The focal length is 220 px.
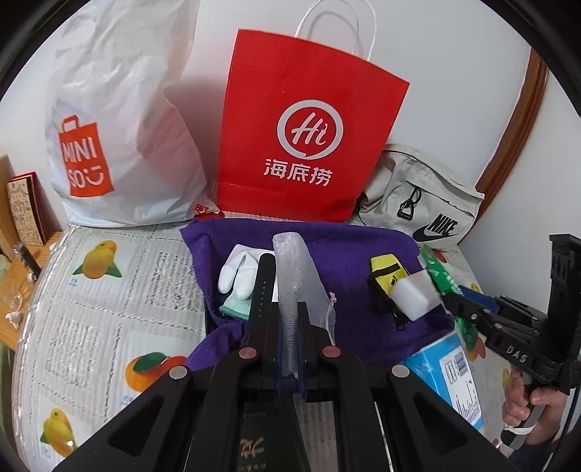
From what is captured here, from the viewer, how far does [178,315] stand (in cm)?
21.5

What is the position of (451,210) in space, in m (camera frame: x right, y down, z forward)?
(0.337, -0.086, 0.358)

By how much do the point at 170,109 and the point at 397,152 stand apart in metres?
0.340

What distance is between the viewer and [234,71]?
18.8cm

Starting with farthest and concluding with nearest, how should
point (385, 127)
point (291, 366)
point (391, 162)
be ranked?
1. point (391, 162)
2. point (385, 127)
3. point (291, 366)

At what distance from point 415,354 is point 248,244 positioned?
0.247 metres

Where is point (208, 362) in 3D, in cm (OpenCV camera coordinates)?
(-6.5, 9.2, 16.1)

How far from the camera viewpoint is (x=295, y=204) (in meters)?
0.340

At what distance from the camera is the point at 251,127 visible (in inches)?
9.66

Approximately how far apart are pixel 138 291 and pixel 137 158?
0.487 feet

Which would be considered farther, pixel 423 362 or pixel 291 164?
pixel 291 164

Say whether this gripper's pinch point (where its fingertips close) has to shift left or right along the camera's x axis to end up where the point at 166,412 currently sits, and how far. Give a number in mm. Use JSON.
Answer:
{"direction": "left", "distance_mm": 33}

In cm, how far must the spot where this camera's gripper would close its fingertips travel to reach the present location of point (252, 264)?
12.4

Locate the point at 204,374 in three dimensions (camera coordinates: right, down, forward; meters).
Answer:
(-0.029, 0.044, 0.067)

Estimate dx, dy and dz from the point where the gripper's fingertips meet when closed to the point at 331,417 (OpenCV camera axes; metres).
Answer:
(0.047, 0.138, 0.053)

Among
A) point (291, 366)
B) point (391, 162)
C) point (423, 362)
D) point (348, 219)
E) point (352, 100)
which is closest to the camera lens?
point (291, 366)

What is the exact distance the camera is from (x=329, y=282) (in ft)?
0.970

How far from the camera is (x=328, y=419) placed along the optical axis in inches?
7.11

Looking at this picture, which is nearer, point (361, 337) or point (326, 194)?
point (361, 337)

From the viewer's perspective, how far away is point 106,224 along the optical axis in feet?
0.792

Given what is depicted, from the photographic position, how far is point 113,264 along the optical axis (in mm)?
225

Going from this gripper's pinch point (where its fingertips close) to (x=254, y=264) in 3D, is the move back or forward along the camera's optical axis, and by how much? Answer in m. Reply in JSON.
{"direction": "forward", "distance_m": 0.116}

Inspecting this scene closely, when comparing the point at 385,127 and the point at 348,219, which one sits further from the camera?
the point at 348,219

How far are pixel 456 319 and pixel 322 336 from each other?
6.64 inches

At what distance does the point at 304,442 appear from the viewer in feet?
0.526

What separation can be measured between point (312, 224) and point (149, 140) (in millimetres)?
237

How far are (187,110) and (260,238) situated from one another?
0.257 metres
